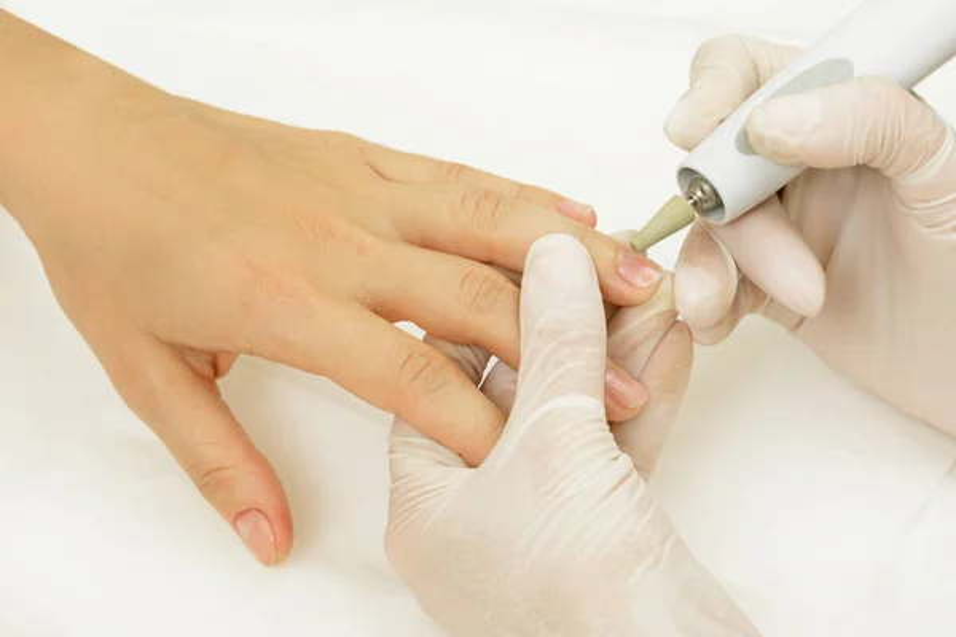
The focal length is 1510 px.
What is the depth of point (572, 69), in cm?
49.5
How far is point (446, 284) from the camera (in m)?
0.379
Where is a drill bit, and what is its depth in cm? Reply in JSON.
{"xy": [677, 214], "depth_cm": 35.4}
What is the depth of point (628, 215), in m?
0.460
